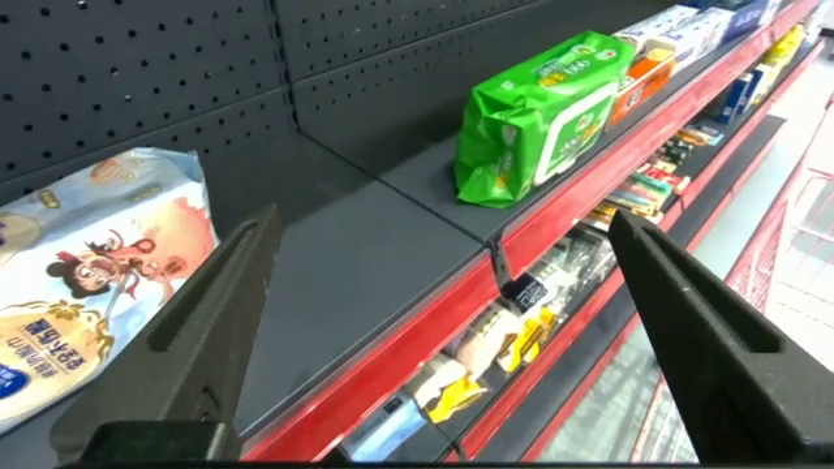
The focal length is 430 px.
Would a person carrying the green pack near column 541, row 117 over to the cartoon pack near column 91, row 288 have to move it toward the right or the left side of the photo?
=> left
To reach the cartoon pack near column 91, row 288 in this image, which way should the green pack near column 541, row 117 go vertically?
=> down
